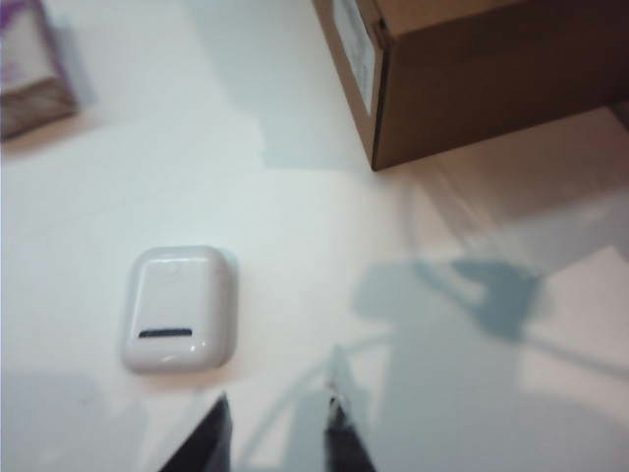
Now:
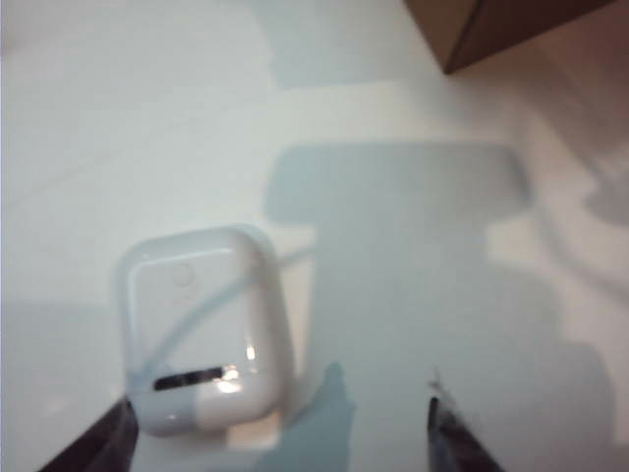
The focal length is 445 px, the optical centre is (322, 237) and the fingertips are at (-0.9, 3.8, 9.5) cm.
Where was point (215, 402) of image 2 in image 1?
[174, 352]
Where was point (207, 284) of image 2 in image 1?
[187, 278]
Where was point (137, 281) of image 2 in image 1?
[145, 271]
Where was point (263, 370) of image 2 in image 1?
[211, 337]
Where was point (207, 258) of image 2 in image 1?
[191, 263]
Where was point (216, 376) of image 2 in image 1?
[180, 335]
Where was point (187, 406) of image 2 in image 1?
[156, 350]
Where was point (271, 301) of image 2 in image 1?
[226, 295]
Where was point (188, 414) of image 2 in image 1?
[156, 356]
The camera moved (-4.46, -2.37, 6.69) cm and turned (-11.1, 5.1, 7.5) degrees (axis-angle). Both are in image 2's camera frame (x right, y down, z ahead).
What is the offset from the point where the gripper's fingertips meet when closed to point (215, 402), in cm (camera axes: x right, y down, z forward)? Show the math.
Same point in image 1: (174, 352)
Lens distortion: small
Corrected for the turn = (174, 352) rotated by (11.1, -5.1, -7.5) degrees = (146, 286)
Parallax in y = 286 - 402 = -116 px
Pixels from centre = 286 - 237 = 49 px
Depth = (focal length * move down - pixels from centre * move ahead) / parallax = (445 * (-2.37) - 49 * 6.69) / (-116) = (-1054.65 - 327.81) / (-116) = -1382.46 / (-116) = 11.9 cm
Right of the camera = (x - centre x) * depth / focal length = (215 - 322) * 11.9 / 445 = -2.9 cm
Down from the camera = (y - centre y) * depth / focal length = (402 - 237) * 11.9 / 445 = 4.4 cm
Offset = (right, down, depth) - fingertips = (-2.9, 4.4, 11.9) - (-0.9, 3.8, 9.5) = (-2.0, 0.6, 2.4) cm
Is that point where the fingertips would close? no
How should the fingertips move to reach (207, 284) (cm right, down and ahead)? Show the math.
Same point in image 1: (187, 278)
Lens distortion: small
Corrected for the turn = (187, 278) rotated by (11.1, -5.1, -7.5) degrees = (144, 212)
Parallax in y = 212 - 284 = -72 px
Pixels from centre = 212 - 237 = -25 px
Depth = (focal length * move down - pixels from centre * move ahead) / parallax = (445 * (-2.37) - (-25) * 6.69) / (-72) = (-1054.65 - (-167.25)) / (-72) = -887.4 / (-72) = 12.3 cm
Right of the camera = (x - centre x) * depth / focal length = (207 - 322) * 12.3 / 445 = -3.2 cm
Down from the camera = (y - centre y) * depth / focal length = (284 - 237) * 12.3 / 445 = 1.3 cm
Offset = (right, down, depth) - fingertips = (-3.2, 1.3, 12.3) - (-0.9, 3.8, 9.5) = (-2.3, -2.5, 2.8) cm
Is that point where the fingertips would close? no
